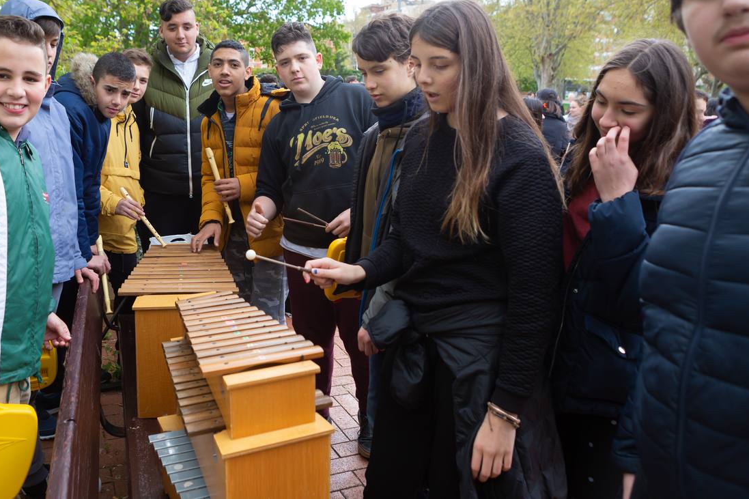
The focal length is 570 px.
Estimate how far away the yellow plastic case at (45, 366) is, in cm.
351.6
